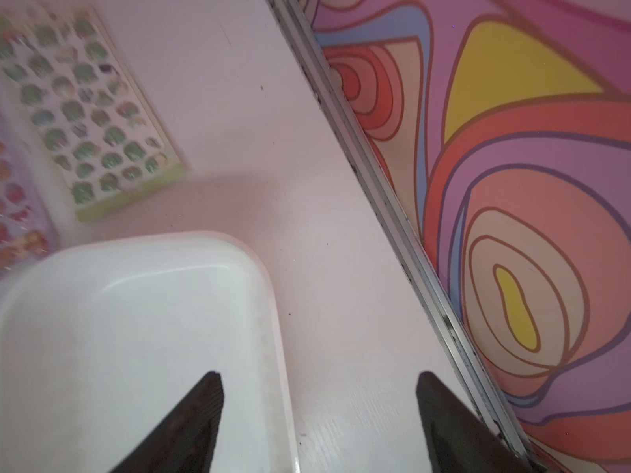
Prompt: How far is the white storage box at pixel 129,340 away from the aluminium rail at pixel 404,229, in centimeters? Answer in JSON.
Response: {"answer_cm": 30.1}

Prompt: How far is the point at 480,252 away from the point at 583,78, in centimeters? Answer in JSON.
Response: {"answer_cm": 14.7}

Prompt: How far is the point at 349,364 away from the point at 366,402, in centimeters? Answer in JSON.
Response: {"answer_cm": 3.9}

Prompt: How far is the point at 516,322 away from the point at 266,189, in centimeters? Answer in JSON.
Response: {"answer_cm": 27.9}

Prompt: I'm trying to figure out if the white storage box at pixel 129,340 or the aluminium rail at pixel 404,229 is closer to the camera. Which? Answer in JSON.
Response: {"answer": "white storage box"}

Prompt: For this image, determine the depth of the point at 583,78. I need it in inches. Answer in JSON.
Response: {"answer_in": 6.1}

